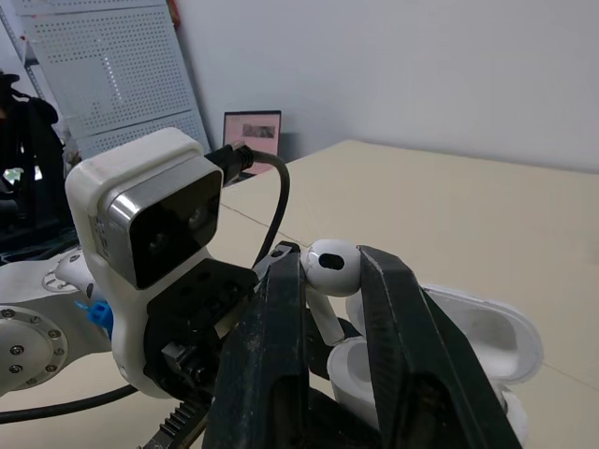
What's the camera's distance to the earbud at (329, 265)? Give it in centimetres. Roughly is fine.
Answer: 10
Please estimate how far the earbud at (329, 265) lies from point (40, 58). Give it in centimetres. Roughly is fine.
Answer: 132
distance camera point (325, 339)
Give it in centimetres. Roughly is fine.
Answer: 13
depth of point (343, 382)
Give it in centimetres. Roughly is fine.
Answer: 10
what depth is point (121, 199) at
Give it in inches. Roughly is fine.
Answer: 4
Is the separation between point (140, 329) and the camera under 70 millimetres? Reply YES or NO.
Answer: NO.
